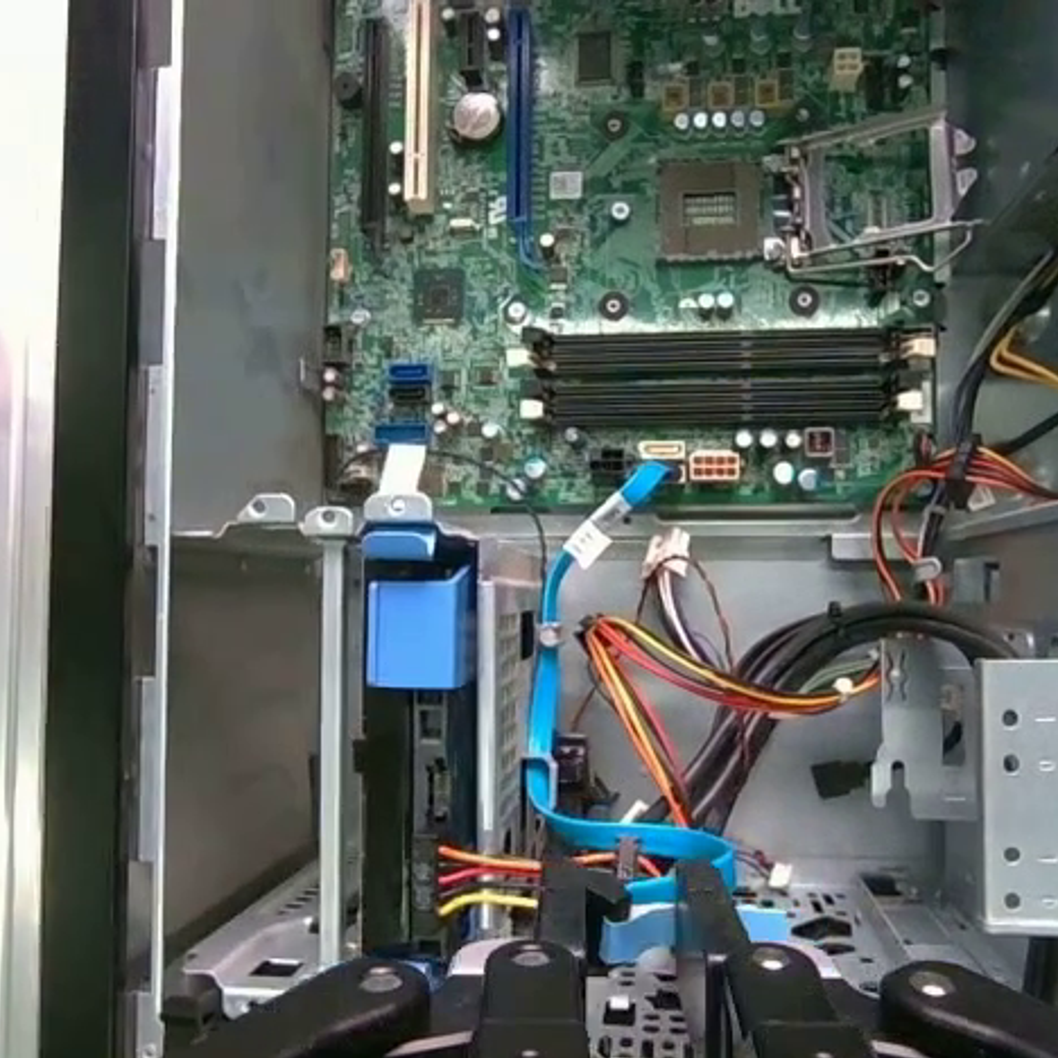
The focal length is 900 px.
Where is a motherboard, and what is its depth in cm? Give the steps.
Position in the image: (638, 231)
Edge pixels: (328, 255), (952, 255)
Span in the image = 952 - 328 = 624 px
Actual span ≈ 24.7 cm
Distance = focal length × actual span / span in the image = 900 × 24.7 / 624 = 35.6 cm
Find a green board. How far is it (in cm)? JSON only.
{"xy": [647, 84], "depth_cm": 36.3}
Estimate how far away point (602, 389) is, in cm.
35.3
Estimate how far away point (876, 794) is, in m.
0.299
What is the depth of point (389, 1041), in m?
0.095
